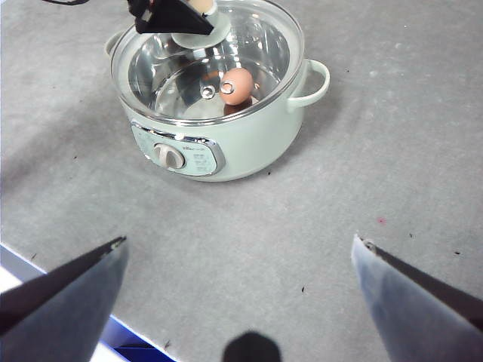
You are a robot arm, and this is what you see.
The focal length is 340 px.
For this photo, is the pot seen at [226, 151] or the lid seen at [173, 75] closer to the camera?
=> The closer one is the pot.
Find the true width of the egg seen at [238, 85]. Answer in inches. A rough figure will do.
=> Probably around 2in.
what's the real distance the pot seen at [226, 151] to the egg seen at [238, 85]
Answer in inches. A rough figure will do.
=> approx 4in
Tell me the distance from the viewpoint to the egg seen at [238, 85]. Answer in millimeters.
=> I'd estimate 431mm.
